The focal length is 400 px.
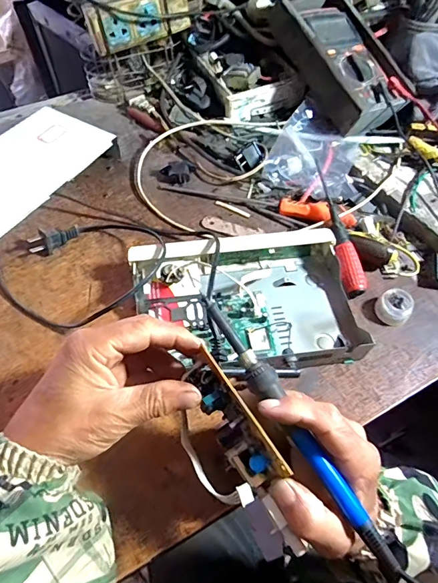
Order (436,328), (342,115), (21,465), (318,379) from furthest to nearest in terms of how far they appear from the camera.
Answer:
(342,115) > (436,328) > (318,379) > (21,465)

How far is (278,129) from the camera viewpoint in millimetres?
568

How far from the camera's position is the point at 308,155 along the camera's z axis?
53.0cm

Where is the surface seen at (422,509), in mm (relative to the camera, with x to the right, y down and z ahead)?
(159, 170, 313)

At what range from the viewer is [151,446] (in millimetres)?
344

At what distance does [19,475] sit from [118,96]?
0.563m

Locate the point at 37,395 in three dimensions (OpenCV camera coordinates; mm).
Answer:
(-119, 68, 262)

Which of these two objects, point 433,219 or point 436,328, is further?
point 433,219

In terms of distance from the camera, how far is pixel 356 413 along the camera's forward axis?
368 mm

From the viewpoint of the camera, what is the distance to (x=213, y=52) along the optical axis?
0.649 metres

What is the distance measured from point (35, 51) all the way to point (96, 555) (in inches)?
48.92

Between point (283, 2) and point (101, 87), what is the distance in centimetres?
29.7

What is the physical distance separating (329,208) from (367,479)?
0.975 feet

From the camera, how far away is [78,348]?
26.5cm

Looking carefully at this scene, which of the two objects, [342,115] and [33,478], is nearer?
[33,478]

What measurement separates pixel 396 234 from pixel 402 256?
0.031 meters

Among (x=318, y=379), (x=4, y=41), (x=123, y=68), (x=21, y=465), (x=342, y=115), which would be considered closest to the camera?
(x=21, y=465)

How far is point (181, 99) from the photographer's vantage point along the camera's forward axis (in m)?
0.622

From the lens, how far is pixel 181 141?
1.850 ft

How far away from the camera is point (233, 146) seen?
571 mm

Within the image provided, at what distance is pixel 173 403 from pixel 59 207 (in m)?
0.333

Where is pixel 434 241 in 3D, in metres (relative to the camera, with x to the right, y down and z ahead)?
(0.249, -0.058, 0.464)
